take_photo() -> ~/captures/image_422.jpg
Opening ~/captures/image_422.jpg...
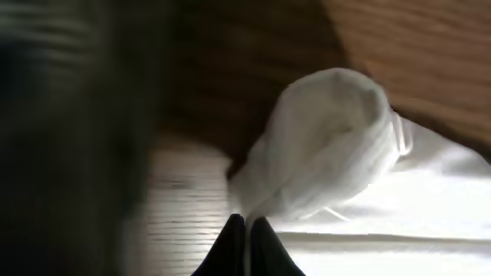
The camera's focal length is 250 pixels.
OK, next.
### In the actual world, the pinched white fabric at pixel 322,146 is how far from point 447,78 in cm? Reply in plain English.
~8.9 cm

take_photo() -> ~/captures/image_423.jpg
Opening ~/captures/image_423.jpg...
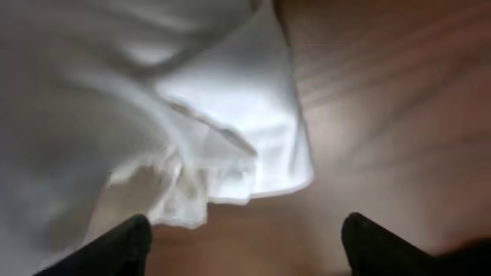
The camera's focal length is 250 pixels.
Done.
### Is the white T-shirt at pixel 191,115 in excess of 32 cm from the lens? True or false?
False

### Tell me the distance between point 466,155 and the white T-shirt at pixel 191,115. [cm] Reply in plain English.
It comes to 19.6 cm.

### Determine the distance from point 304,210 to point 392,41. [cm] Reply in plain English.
Approximately 14.2 cm.

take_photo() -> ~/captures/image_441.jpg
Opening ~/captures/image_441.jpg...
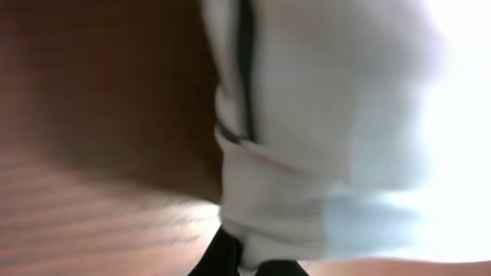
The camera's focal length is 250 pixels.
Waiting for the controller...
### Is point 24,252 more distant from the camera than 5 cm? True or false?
True

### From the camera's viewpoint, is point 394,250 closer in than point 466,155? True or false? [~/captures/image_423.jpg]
True

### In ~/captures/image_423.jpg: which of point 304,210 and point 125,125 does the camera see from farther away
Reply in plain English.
Point 304,210 is the farther one.

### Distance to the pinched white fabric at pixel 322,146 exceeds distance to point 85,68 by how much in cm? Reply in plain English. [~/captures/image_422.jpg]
It's 2.2 cm farther away.

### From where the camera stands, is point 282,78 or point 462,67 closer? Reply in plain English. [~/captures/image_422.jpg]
Point 282,78 is in front.

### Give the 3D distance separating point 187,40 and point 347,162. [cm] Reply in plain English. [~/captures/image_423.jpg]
About 13.6 cm.

